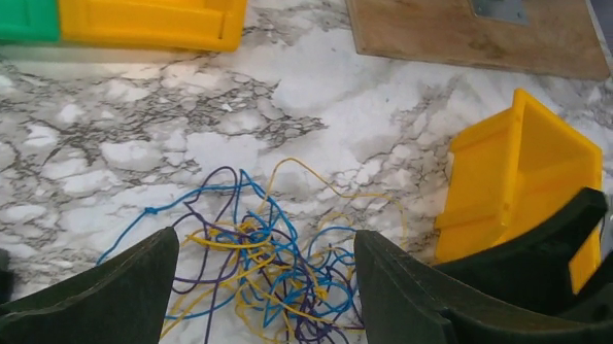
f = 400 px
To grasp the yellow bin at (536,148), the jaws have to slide right.
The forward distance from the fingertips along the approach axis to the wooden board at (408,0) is 14in.
